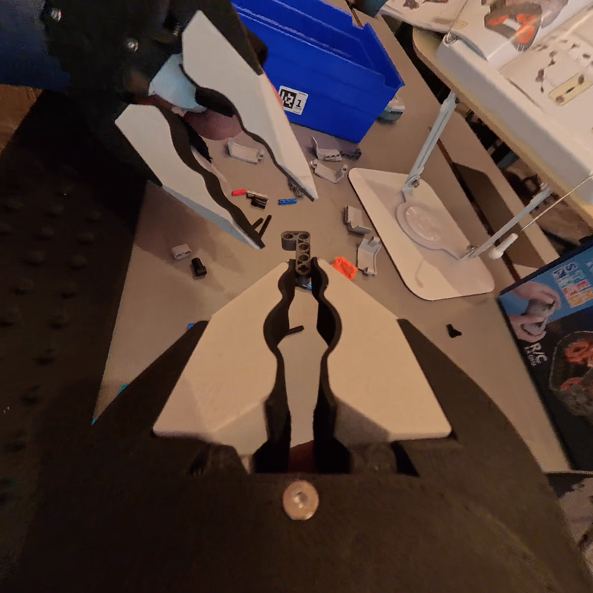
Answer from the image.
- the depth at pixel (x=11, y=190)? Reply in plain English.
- The estimated depth of pixel (x=11, y=190) from the camera is 22.1 centimetres.
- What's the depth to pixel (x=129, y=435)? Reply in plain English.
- Pixel (x=129, y=435) has a depth from the camera of 6.4 centimetres.
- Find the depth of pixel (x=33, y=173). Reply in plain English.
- Along the camera's viewing axis, pixel (x=33, y=173) is 23.4 centimetres out.
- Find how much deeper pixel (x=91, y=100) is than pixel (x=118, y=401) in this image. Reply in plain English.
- The distance from the camera to pixel (x=91, y=100) minus the distance to pixel (x=118, y=401) comes out to 9.5 centimetres.
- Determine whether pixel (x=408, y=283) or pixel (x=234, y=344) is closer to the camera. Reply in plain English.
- Between pixel (x=408, y=283) and pixel (x=234, y=344), the lens is nearest to pixel (x=234, y=344).
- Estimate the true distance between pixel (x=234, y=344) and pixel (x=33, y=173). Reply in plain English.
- In the real scene, pixel (x=234, y=344) and pixel (x=33, y=173) are separated by 25.9 centimetres, point to point.
